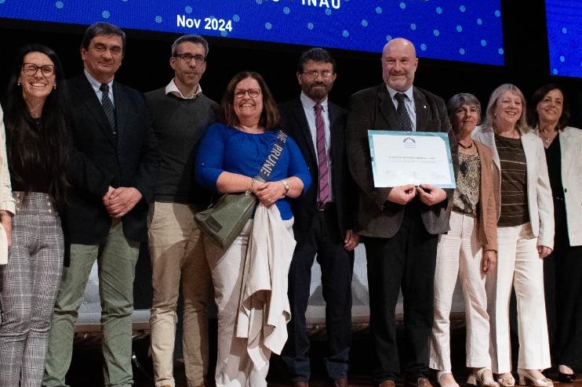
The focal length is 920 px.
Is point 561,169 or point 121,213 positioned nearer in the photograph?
point 121,213

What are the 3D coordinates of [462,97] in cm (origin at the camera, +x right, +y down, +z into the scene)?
(76, -42, 405)

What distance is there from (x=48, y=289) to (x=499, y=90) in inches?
87.9

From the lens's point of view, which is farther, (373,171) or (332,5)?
(332,5)

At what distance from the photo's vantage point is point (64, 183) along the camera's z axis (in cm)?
309

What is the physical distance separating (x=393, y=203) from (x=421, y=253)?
0.93ft

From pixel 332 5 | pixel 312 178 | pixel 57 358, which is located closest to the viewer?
pixel 57 358

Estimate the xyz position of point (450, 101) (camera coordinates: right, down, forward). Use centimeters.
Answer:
(71, -41, 410)

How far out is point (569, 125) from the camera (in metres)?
4.46

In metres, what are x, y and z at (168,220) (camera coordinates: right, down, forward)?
(-0.47, 0.10, 3.51)

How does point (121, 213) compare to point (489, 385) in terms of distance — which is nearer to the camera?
point (121, 213)

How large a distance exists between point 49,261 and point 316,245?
3.74 ft

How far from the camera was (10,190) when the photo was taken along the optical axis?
2903mm

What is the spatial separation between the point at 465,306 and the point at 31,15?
2.45 m

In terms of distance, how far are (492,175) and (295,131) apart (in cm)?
92

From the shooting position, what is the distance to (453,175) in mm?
3779

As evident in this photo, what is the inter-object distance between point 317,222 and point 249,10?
1.27 metres

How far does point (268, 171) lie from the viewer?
3454mm

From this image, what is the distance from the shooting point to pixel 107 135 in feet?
11.0

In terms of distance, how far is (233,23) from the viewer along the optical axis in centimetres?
442

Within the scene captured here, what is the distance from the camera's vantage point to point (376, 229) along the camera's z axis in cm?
372

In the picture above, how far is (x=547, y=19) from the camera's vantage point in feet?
17.9

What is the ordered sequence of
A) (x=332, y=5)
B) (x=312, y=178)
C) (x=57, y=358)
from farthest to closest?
(x=332, y=5) → (x=312, y=178) → (x=57, y=358)
